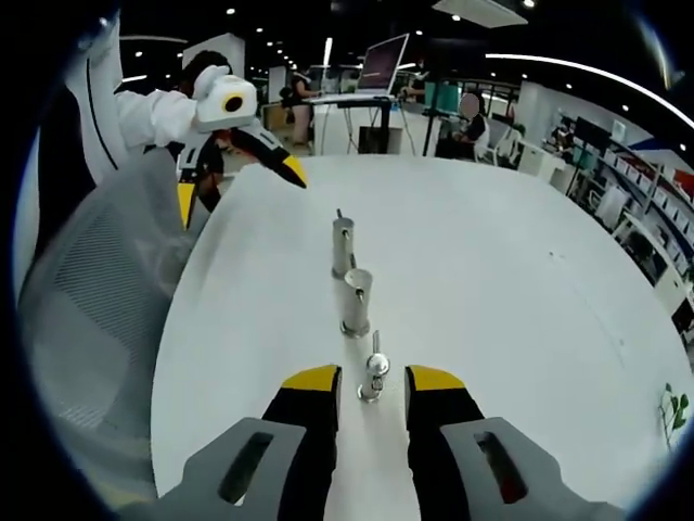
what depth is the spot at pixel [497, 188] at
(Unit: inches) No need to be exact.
Seen from the camera, the spot at pixel [497, 188] lies at a depth of 20 inches.
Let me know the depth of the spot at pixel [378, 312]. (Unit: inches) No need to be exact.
The camera depth at the spot at pixel [378, 312] is 9 inches.
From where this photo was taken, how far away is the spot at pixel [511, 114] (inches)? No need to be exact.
The camera depth at the spot at pixel [511, 114] is 133 inches.
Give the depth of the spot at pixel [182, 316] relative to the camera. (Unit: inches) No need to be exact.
The spot at pixel [182, 316] appears at a camera distance of 7 inches.
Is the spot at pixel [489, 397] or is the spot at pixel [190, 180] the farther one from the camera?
Between the spot at pixel [489, 397] and the spot at pixel [190, 180], the one lying at greater depth is the spot at pixel [190, 180].
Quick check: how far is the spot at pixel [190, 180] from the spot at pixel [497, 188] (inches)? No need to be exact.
The estimated distance from the spot at pixel [497, 188] to the spot at pixel [190, 180] is 26 inches.
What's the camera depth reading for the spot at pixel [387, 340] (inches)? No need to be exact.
The spot at pixel [387, 340] appears at a camera distance of 8 inches.
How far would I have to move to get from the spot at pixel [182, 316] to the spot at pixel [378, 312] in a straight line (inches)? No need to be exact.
The straight-line distance between the spot at pixel [182, 316] and the spot at pixel [378, 312] is 8 inches.
